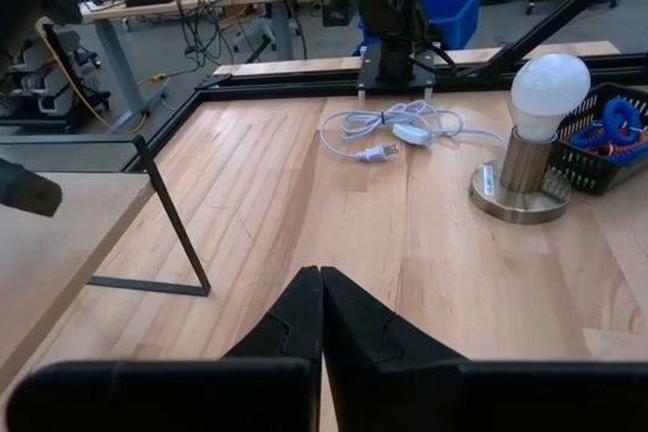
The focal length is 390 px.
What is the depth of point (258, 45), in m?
3.300
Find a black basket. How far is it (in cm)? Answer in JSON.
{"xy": [592, 173], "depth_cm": 39.8}
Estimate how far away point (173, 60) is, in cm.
348.8
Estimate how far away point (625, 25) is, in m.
2.654
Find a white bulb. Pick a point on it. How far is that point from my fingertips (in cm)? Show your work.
Where the fingertips would meet: at (321, 287), depth: about 11.0 cm
White bulb: at (552, 79), depth: about 33.4 cm
Forward = object depth - fingertip depth = 33.4 - 11.0 = 22.4 cm
Right of the fingertips: about 22.2 cm
Down from the fingertips: about -14.1 cm
Straight-line distance = sqrt(forward^2 + right^2 + down^2) = sqrt(22.4^2 + 22.2^2 + (-14.1)^2) = 34.5 cm
